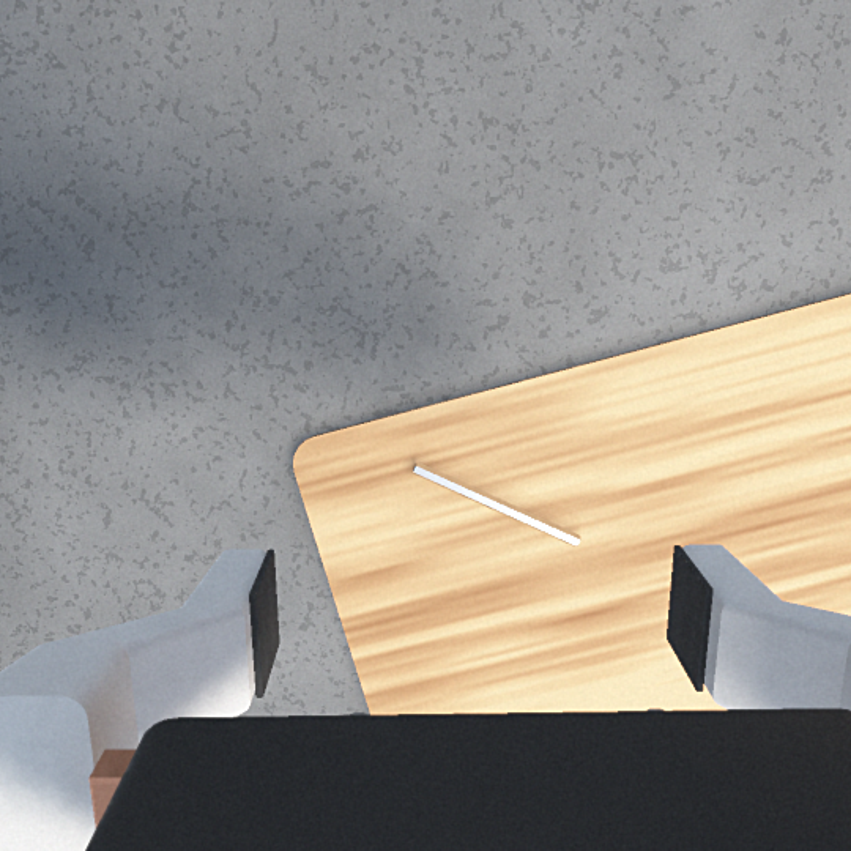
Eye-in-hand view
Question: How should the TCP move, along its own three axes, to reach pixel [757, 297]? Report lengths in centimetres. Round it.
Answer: 9 centimeters right, 4 centimeters up, 10 centimeters forward.

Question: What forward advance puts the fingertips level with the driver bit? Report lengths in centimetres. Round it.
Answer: 9 centimeters.

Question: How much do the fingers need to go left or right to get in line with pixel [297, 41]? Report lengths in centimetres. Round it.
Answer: 4 centimeters left.

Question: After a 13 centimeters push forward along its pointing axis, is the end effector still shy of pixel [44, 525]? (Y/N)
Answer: N.

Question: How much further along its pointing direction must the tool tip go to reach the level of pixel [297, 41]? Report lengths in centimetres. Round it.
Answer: 11 centimeters.

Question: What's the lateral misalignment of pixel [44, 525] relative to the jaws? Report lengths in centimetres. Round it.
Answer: 12 centimeters left.

